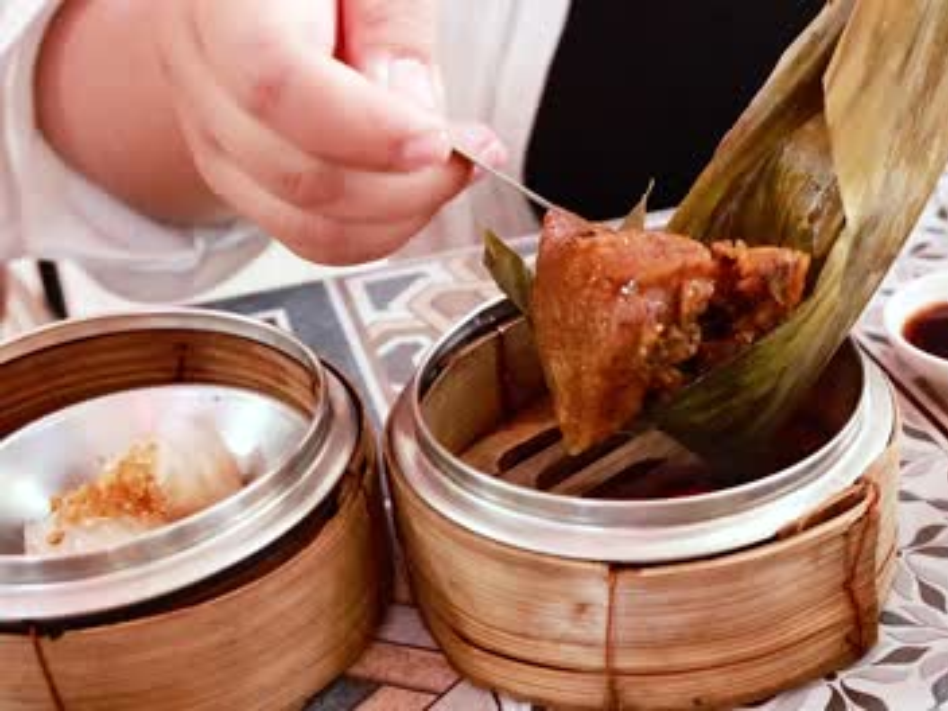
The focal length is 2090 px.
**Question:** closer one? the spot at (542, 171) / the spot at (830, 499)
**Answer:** spot at (830, 499)

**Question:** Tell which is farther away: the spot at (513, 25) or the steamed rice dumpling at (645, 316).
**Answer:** spot at (513, 25)

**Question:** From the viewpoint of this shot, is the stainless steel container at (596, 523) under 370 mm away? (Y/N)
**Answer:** N

